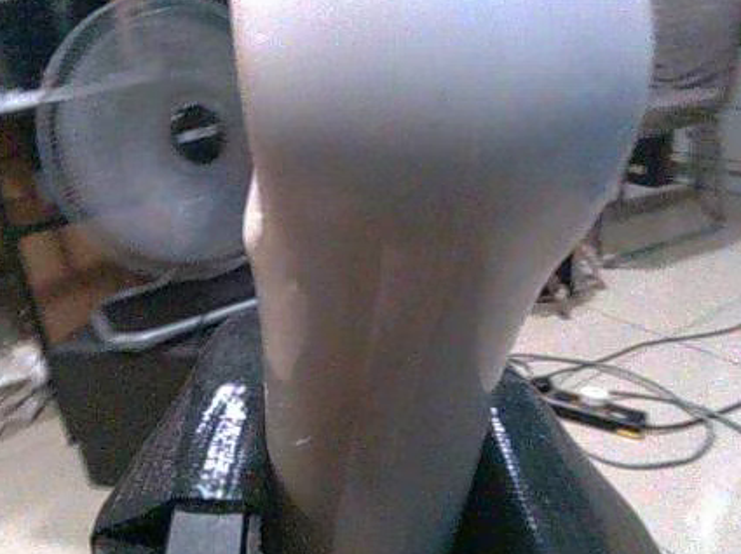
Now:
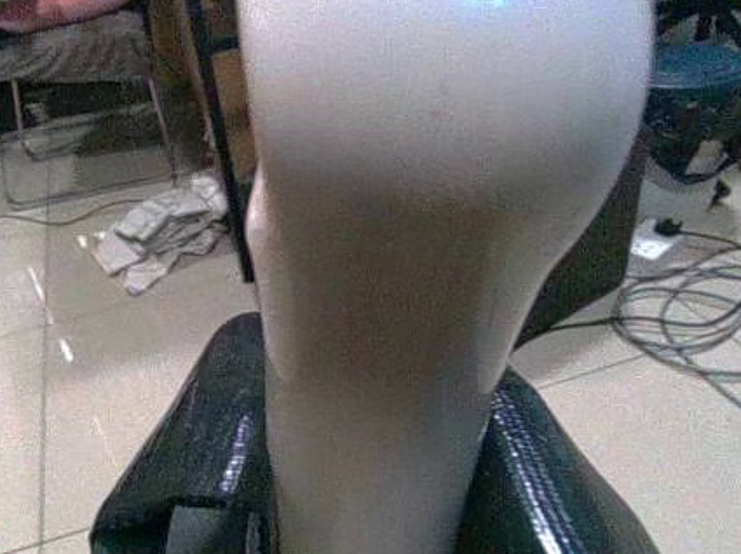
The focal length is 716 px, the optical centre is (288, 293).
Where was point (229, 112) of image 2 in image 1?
[43, 286]
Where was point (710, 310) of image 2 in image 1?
hidden
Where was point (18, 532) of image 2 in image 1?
out of view
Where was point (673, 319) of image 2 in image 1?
hidden
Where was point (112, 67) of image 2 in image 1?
out of view
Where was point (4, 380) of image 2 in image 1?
out of view
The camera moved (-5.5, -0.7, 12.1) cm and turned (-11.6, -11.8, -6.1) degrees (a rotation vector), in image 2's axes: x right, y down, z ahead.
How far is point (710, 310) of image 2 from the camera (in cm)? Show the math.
Same point in image 1: hidden, so can't triangulate
Estimated depth: about 102.1 cm
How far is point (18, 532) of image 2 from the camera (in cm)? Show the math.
Same point in image 1: out of view, so can't triangulate
Estimated depth: about 88.4 cm
